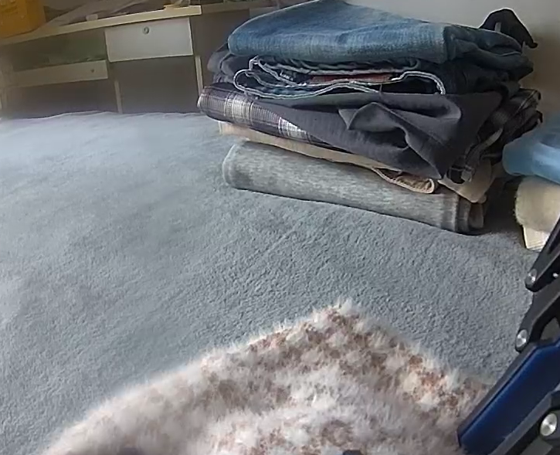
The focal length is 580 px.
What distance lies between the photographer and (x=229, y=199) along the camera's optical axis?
0.544 meters

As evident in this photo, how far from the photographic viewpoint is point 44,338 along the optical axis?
33.8 centimetres

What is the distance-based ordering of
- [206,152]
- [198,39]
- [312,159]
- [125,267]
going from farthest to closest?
[198,39], [206,152], [312,159], [125,267]

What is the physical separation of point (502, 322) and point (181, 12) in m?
1.391

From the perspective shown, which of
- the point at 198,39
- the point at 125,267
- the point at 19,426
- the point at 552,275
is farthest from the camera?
the point at 198,39

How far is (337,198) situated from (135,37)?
128.6 centimetres

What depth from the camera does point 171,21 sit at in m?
1.522

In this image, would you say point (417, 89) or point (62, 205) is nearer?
point (417, 89)

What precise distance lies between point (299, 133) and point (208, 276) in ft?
0.524

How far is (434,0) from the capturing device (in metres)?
1.703

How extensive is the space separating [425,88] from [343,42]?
0.241 feet

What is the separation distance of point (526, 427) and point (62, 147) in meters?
0.817

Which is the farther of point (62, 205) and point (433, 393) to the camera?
point (62, 205)

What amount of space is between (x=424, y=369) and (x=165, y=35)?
5.000ft

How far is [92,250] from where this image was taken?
457mm

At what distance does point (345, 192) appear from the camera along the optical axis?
50.9cm

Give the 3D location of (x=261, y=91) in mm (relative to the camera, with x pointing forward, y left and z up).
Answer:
(505, 15, 122)

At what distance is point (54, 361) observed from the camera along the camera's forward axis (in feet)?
1.036

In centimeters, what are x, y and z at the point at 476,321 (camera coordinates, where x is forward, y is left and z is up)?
(33.2, -12.0, -5.4)

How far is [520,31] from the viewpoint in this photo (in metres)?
1.529

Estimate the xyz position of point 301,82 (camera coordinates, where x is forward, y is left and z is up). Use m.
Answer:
(0.486, -0.019, 0.125)

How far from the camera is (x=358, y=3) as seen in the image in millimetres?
1806

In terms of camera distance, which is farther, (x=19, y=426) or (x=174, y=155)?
(x=174, y=155)
